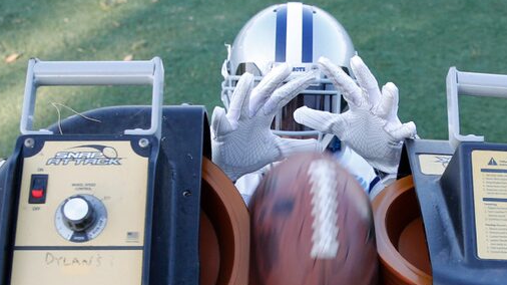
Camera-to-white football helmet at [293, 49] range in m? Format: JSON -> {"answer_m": 2.14}
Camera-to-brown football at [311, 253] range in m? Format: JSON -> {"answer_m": 1.23}
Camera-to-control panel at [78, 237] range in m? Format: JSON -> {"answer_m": 1.31}
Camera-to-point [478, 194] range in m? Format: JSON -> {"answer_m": 1.34}
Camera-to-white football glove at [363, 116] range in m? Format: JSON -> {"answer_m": 1.73}
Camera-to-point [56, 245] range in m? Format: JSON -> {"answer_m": 1.31}
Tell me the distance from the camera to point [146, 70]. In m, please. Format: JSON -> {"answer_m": 1.45}
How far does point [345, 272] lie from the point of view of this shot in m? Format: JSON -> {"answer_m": 1.25}
